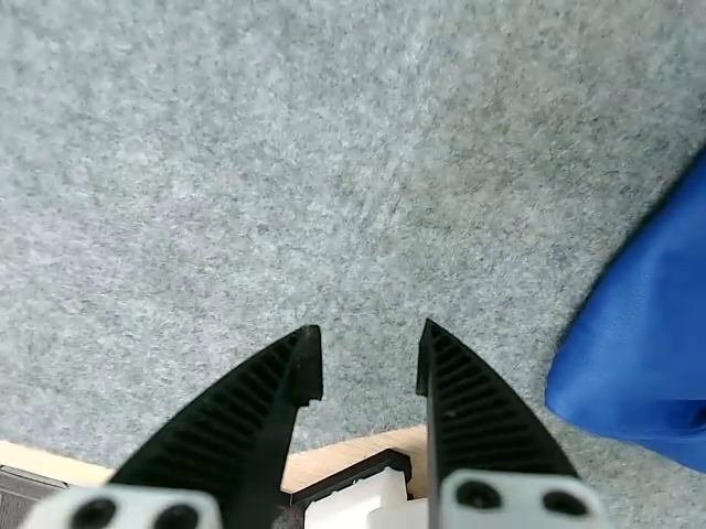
Roughly how far is point x=234, y=206 from point x=359, y=451 in the actual scene in millimeters?
Around 139mm.
Kindly provide the distance between point x=191, y=438 and point x=548, y=470. [millimeters]
Roughly 60mm.
Depth to point x=548, y=470, please. [millimeters]
It's roughly 78mm from the lens.
